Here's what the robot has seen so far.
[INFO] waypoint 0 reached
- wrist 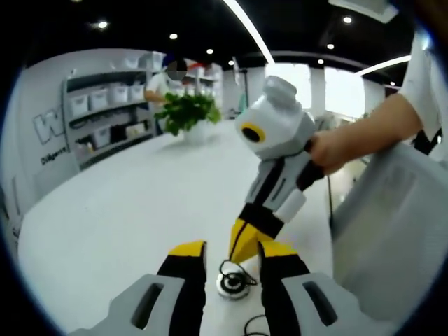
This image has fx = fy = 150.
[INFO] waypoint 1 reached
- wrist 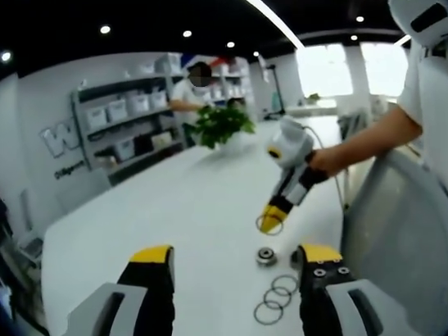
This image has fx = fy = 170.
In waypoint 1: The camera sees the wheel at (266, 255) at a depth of 0.286 metres.
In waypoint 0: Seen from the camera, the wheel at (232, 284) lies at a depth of 0.138 metres.
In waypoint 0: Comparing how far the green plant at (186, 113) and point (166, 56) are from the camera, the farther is point (166, 56).
